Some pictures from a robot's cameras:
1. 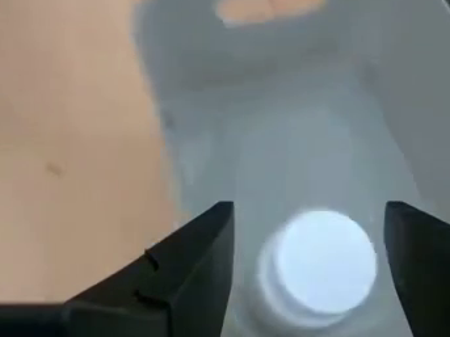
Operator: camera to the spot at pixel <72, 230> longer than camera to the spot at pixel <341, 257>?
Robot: yes
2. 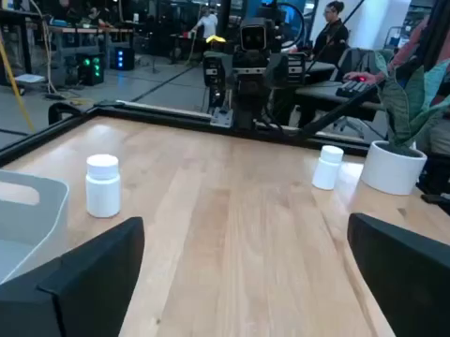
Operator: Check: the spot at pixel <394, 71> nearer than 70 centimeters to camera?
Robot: yes
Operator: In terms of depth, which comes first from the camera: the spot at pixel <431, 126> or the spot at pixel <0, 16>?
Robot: The spot at pixel <431, 126>, by the look of it.
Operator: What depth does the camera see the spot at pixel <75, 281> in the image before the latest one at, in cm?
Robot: It's roughly 21.4 centimeters from the lens.
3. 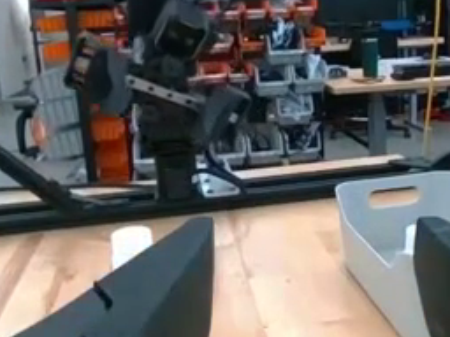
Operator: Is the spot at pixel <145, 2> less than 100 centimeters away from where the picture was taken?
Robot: yes
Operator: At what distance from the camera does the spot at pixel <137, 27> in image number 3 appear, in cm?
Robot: The camera is 60.6 centimeters from the spot at pixel <137, 27> in image number 3.
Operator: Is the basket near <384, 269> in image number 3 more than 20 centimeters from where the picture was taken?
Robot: yes
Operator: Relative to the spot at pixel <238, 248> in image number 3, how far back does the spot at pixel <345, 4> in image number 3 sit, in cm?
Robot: 350.8 centimeters, approximately.
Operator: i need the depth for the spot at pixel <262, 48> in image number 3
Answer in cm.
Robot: Estimated at 300.7 centimeters.
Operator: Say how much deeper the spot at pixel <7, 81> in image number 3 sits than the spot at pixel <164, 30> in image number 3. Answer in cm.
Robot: By about 457.9 centimeters.
